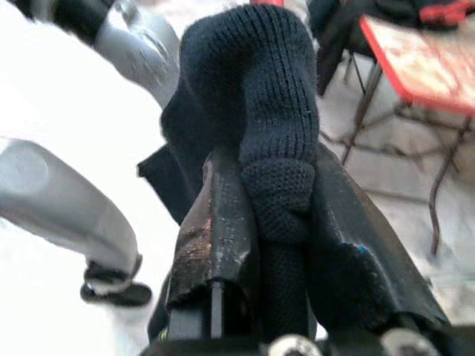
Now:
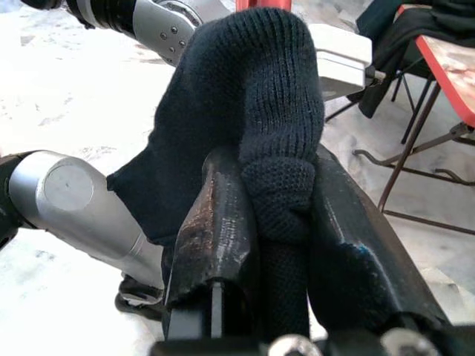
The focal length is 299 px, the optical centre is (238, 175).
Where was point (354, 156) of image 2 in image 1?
hidden
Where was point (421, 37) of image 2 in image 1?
[365, 20]
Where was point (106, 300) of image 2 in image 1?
[70, 294]
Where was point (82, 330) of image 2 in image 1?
[46, 326]
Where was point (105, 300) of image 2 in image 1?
[69, 293]
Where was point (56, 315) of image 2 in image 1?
[15, 315]
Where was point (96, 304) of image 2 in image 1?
[59, 298]
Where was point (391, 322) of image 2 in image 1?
on the gripper
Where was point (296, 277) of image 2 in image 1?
on the gripper
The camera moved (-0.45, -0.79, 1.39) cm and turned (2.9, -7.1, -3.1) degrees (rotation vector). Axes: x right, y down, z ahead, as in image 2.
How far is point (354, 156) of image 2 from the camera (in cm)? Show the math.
Same point in image 1: hidden, so can't triangulate
Depth ≈ 128.0 cm
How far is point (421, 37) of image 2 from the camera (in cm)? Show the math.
Same point in image 1: (365, 20)
Lens distortion: small
With the camera's turn undone = (365, 20) rotated by (-2.9, 7.1, 3.1) degrees = (416, 38)
Shift in x = 416 − 421 = -5 px, too small to triangulate
Depth ≈ 63.8 cm
